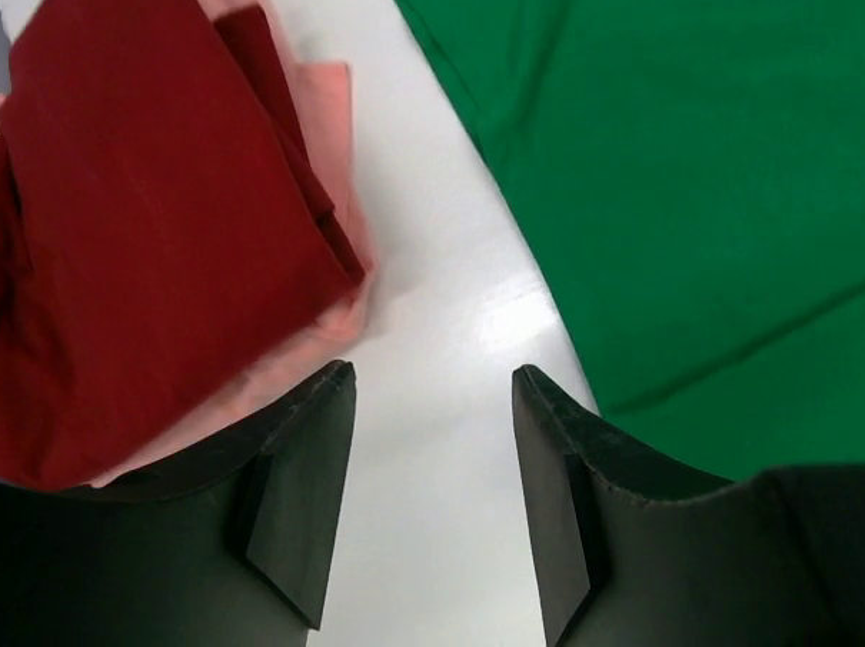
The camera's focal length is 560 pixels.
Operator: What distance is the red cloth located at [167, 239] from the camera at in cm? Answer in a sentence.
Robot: It's 25.6 centimeters away.
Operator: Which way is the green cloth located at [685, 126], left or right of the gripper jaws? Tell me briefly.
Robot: Hmm, right.
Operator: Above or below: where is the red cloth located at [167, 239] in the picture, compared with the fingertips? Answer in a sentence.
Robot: The red cloth located at [167, 239] appears above the fingertips in the picture.
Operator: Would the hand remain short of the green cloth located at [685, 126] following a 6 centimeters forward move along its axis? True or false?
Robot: true
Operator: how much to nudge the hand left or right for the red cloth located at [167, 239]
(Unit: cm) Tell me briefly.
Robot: 12.5 centimeters to the left, more or less.
